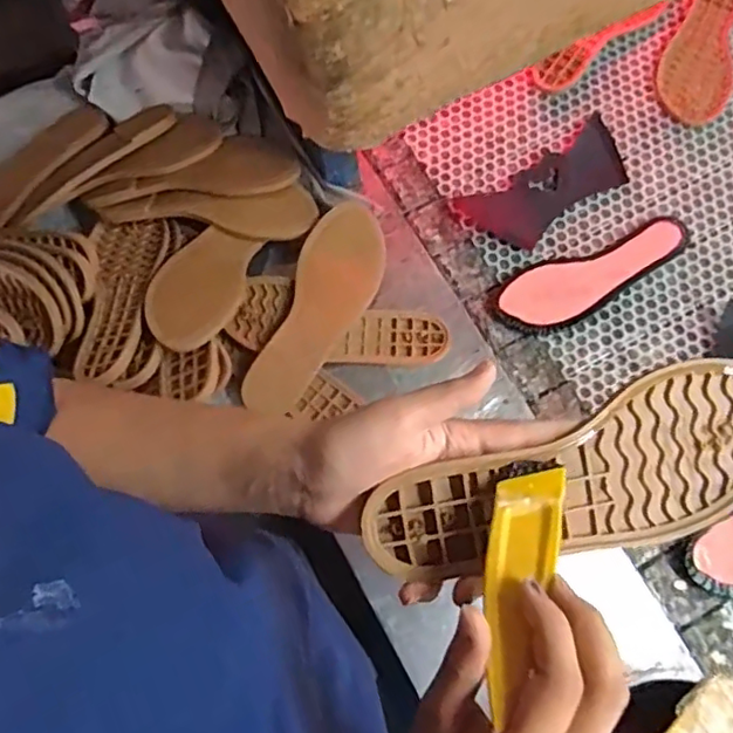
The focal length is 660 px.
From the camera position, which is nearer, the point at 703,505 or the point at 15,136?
the point at 703,505

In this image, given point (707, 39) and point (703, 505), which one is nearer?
point (703, 505)

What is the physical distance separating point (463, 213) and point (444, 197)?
0.031 metres

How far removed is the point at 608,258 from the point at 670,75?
0.877 ft

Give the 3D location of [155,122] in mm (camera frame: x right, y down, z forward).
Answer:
(-240, -277, 752)

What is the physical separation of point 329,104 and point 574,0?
9.94 inches

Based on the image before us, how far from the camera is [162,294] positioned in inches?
25.38

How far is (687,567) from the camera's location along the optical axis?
652 millimetres

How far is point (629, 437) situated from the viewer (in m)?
0.358

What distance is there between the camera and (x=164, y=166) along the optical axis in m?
0.736

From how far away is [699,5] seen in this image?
832 mm

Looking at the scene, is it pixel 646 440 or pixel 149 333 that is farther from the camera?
pixel 149 333

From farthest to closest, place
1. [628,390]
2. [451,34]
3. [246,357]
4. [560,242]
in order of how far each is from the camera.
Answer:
[560,242], [246,357], [451,34], [628,390]

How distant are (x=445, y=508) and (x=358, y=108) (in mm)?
415

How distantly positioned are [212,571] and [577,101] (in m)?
0.736

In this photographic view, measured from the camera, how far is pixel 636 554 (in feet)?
2.187

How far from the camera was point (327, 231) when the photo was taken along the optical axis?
706 millimetres

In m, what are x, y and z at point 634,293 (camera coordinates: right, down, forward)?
(0.297, -0.081, 0.735)

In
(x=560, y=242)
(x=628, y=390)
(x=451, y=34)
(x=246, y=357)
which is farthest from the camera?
(x=560, y=242)

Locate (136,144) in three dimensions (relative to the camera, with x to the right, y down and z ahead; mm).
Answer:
(-256, -247, 738)

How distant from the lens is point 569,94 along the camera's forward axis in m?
0.807

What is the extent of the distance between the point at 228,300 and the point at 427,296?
212 millimetres

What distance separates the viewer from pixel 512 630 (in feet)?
0.953
